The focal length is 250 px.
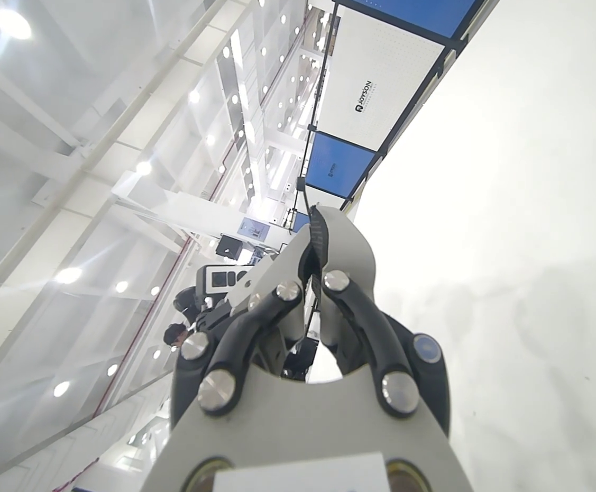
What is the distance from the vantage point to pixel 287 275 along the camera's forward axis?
0.103 m

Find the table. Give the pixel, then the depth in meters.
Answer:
[530,172], 0.147 meters

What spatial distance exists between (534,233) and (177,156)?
18.573 feet

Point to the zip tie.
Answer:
[307,196]

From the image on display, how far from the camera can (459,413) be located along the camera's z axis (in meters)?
0.152

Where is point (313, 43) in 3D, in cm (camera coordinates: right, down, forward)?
(44.7, -526.5, 571.9)

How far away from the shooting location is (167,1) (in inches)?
147.47

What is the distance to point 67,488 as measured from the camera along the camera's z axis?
4.368 metres

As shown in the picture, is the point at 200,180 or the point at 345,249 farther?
the point at 200,180

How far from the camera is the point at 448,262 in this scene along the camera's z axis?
8.13 inches

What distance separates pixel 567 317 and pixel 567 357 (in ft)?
0.060

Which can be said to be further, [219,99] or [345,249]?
[219,99]

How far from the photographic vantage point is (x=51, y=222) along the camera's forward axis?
3521mm

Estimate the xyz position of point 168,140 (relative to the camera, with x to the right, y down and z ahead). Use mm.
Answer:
(-2378, -2002, 4536)

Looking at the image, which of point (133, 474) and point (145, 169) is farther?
point (133, 474)

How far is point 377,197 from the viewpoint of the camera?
50.8 centimetres

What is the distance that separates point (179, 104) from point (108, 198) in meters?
1.894

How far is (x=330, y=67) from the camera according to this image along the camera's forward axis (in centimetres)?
220.6

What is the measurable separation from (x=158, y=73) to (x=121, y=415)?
21.128 feet
